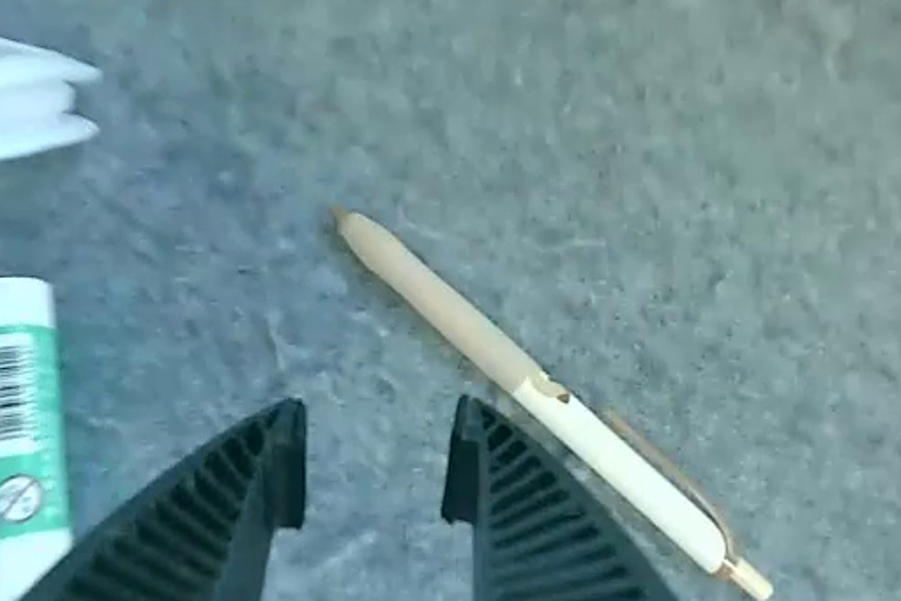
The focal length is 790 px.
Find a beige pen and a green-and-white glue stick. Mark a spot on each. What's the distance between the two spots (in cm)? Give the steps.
Beige pen: at (520, 379), depth ~ 20.7 cm
Green-and-white glue stick: at (15, 439), depth ~ 17.9 cm
Offset across the image ~ 11.9 cm
Depth offset = 20.7 - 17.9 = 2.8 cm
Straight-line distance = sqrt(offset across the image**2 + depth offset**2) = sqrt(11.9**2 + 2.8**2) = 12.2 cm
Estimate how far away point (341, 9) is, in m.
0.244
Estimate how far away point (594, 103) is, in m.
0.242
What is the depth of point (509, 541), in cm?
9.5
